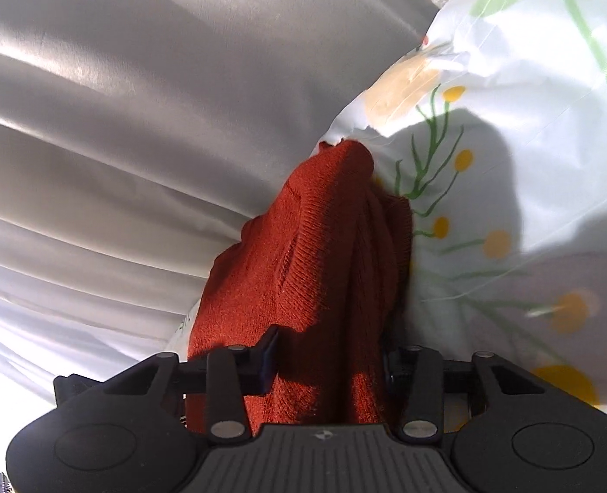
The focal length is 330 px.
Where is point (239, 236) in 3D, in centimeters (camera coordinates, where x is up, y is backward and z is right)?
(1.5, -46.7, -9.3)

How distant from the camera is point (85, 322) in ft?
2.07

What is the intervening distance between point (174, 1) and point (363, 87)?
20.0 centimetres

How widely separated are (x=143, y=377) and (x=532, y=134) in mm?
173

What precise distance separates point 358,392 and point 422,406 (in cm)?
3.9

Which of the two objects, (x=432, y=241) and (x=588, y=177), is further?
(x=432, y=241)

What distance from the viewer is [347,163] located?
0.439 ft

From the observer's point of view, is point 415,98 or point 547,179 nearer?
point 547,179

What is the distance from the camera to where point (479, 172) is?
13.6 cm

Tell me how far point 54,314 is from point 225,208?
56.0 centimetres

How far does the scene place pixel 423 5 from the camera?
0.713 feet

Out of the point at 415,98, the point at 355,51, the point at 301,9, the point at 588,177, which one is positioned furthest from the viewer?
the point at 355,51

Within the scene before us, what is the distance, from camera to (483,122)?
0.451 ft

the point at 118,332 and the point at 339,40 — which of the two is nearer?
the point at 339,40

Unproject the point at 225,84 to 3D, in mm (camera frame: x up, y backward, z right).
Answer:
(157, -284, -78)

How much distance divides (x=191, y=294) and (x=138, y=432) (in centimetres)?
54.9

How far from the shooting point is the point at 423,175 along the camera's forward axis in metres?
0.17

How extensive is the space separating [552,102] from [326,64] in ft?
0.73

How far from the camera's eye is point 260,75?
28.0 centimetres

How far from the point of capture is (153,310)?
0.65m

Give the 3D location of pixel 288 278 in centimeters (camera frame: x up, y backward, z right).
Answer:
(-1.2, -12.1, -0.5)

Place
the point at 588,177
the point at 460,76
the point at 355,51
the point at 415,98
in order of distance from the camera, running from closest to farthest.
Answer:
the point at 588,177
the point at 460,76
the point at 415,98
the point at 355,51

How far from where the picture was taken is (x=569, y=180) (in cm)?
9.4
